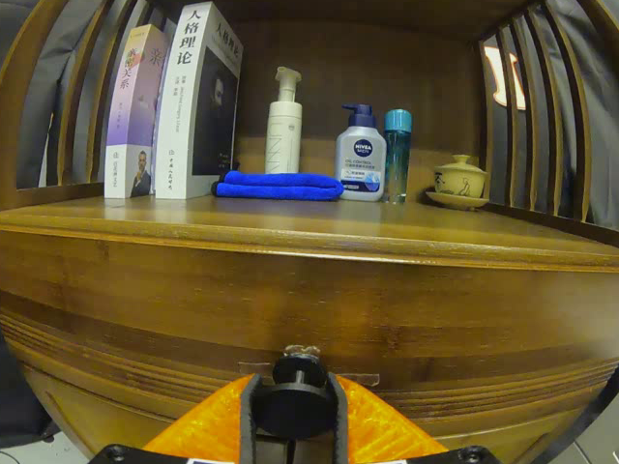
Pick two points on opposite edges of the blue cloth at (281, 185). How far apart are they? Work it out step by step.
Real span: about 13.4 cm
Edges: (217, 184), (342, 187)
Span in the image = sqrt((342 - 217)^2 + (187 - 184)^2) = 125 px
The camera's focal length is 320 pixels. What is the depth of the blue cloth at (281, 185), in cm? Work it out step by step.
Depth = focal length * real span / span in the image = 320 * 13.4 / 125 = 34.3 cm
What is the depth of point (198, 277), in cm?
15.1
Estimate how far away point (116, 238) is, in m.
0.152
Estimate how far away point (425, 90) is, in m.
0.437
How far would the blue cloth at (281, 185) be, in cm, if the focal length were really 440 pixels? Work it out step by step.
Depth = focal length * real span / span in the image = 440 * 13.4 / 125 = 47.2 cm
